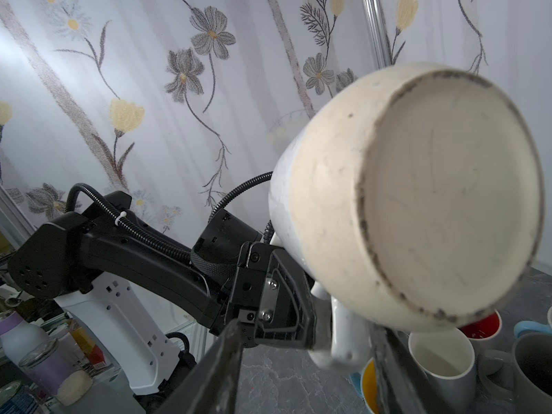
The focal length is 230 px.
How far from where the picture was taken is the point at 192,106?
638mm

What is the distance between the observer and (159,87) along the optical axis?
0.62m

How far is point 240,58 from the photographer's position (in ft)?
2.05

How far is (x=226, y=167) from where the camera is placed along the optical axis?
2.280 feet

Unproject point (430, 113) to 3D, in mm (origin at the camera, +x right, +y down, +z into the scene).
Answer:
(38, -22, 52)

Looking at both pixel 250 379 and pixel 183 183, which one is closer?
pixel 250 379

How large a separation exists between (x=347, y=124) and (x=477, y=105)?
3.4 cm

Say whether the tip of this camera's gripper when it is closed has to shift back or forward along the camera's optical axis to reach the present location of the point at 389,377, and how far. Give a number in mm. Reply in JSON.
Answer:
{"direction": "back", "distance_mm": 22}

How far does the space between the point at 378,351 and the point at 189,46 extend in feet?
2.35

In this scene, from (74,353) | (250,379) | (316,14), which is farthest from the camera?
(74,353)

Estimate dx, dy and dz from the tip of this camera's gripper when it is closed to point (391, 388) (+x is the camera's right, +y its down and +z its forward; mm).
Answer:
(26, 9, -21)

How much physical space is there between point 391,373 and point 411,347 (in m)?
0.33

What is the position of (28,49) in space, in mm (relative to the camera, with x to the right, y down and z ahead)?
(-518, -315, 559)

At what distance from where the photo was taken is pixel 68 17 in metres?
0.55

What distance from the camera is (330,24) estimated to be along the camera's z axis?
634 mm

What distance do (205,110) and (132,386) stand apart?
21.83 inches

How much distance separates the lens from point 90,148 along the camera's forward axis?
0.63 m

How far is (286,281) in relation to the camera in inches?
6.60

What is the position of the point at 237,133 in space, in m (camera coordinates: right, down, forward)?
(-0.104, -0.197, 0.675)

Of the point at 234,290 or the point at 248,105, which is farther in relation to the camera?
the point at 248,105

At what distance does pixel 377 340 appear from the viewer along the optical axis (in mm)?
86

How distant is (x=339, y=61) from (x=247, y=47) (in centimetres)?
26.6

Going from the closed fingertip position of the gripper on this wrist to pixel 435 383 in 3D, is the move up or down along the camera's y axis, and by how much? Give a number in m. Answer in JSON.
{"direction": "down", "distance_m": 0.169}

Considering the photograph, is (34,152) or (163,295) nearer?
(163,295)

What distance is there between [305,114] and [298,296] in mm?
636

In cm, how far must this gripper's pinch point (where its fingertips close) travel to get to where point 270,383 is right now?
48.9

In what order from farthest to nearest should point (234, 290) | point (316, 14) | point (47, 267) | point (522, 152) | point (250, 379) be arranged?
point (316, 14), point (250, 379), point (47, 267), point (234, 290), point (522, 152)
